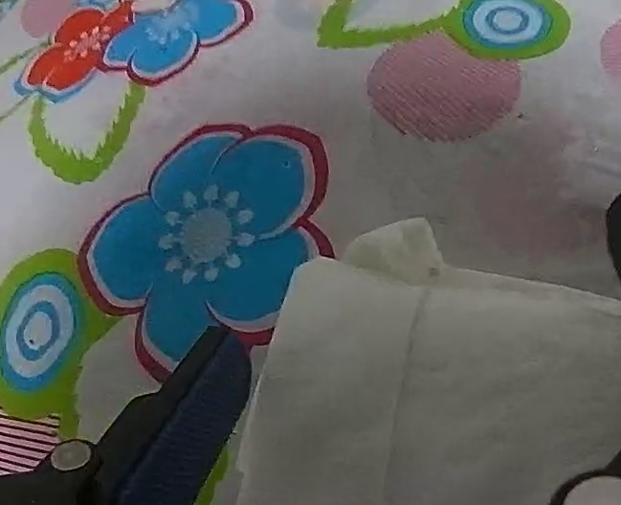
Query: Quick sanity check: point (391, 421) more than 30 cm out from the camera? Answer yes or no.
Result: no
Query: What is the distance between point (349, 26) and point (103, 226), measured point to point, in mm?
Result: 123 mm
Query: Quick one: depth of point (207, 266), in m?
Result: 0.177 m
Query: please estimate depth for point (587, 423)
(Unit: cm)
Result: 10.3 cm
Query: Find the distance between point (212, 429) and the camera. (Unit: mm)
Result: 107 mm
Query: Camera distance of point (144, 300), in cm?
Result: 17.6 cm
